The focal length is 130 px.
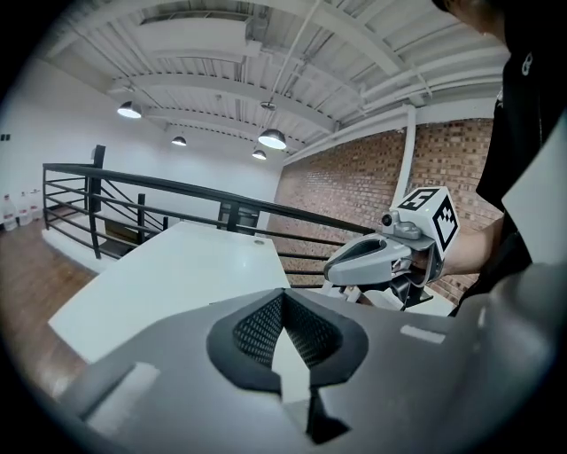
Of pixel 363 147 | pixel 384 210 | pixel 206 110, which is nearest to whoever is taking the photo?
pixel 384 210

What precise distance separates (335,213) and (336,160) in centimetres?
110.1

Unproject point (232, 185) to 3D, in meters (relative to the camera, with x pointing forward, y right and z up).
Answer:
(5.274, -2.101, 1.642)

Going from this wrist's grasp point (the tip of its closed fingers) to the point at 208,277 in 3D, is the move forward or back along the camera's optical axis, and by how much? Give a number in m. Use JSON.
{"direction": "forward", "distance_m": 0.270}

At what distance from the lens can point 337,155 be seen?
2380mm

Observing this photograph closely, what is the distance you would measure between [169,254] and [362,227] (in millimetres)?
1547

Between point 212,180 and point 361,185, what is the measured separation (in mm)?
5275

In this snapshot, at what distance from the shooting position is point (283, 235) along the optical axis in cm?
108.7

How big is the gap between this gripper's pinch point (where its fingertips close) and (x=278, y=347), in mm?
242

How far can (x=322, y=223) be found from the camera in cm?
114.5

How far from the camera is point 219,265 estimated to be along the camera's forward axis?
1.505 feet

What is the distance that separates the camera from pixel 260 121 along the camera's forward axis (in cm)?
331.4

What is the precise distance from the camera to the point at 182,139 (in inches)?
131.05

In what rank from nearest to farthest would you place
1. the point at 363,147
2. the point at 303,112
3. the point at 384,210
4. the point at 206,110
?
the point at 384,210 < the point at 363,147 < the point at 303,112 < the point at 206,110

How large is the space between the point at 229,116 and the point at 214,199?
161.06 inches

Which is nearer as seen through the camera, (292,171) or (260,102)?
(260,102)

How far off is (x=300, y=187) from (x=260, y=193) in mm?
2513

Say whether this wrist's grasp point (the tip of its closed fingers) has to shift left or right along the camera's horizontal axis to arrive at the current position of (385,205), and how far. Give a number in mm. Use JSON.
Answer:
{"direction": "right", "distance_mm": 1218}

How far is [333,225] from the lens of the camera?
3.882 ft

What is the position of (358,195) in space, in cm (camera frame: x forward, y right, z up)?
(179.8, 110.8, 43.6)

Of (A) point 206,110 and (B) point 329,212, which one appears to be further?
(A) point 206,110

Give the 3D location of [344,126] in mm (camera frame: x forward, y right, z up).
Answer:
(2326, 1300, 2103)

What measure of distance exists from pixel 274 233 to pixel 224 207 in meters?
5.100

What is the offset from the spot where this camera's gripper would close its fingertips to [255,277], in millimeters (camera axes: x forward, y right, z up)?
(344, -106, -135)

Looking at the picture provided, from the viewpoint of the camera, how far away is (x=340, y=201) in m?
2.145

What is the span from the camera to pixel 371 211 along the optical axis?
5.065 feet

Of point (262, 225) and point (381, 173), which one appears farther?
point (262, 225)
